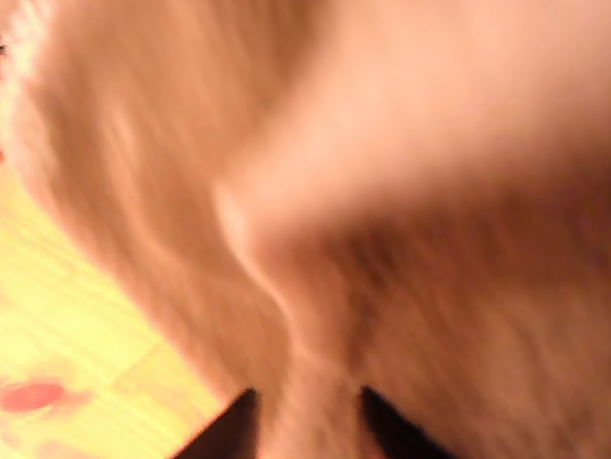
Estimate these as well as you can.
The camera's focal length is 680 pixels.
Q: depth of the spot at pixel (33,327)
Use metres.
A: 0.343
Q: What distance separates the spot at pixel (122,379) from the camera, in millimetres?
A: 318
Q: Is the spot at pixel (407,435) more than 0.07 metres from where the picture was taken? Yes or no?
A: yes
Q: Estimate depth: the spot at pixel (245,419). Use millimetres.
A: 113
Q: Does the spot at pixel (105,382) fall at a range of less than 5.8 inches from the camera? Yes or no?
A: no
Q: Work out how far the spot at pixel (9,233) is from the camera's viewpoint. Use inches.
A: 15.8
